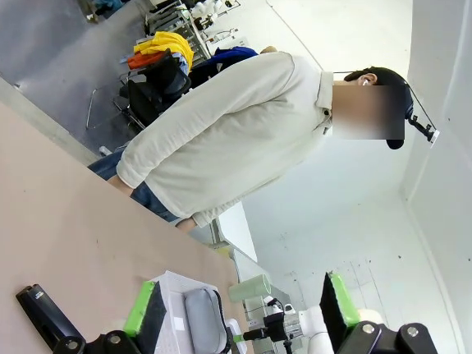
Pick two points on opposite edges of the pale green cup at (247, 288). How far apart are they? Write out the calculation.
Actual size ≈ 16.9 cm
Edge pixels: (228, 292), (269, 284)
Apparent size = √((269 - 228)² + (292 - 284)²) = 42 px
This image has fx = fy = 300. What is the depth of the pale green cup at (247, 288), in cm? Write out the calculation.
Depth = focal length × actual size / apparent size = 300 × 16.9 / 42 = 120.7 cm
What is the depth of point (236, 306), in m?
1.200
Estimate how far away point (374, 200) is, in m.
3.161
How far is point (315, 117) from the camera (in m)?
0.807
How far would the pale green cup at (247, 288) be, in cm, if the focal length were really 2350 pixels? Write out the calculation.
Depth = focal length × actual size / apparent size = 2350 × 16.9 / 42 = 945.6 cm
